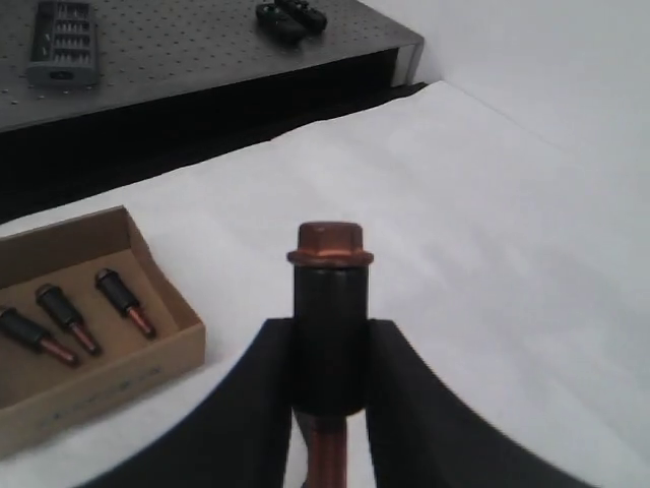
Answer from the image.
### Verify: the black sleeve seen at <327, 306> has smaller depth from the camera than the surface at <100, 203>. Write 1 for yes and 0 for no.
1

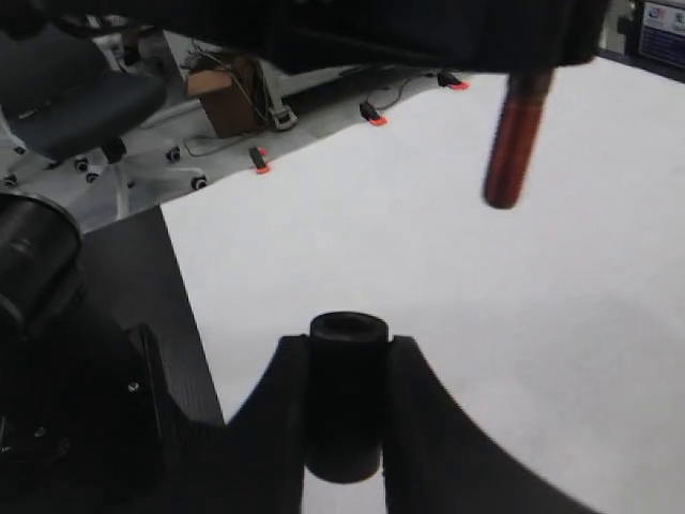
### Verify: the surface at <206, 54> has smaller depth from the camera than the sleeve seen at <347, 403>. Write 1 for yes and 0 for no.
0

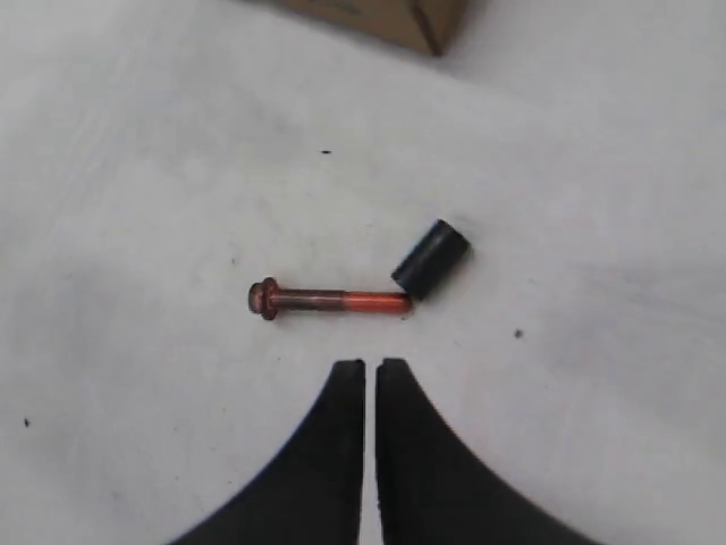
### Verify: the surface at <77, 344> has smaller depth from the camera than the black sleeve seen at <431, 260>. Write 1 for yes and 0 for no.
0

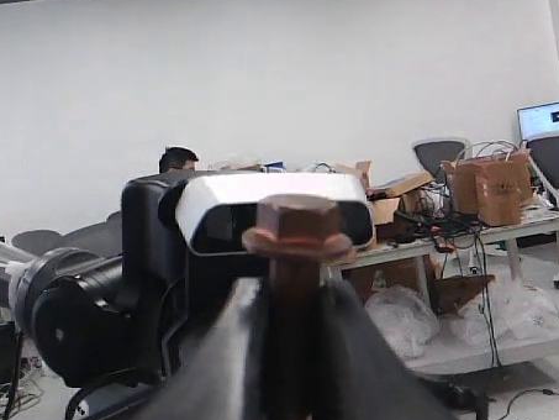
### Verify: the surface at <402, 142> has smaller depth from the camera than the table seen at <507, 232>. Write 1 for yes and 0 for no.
0

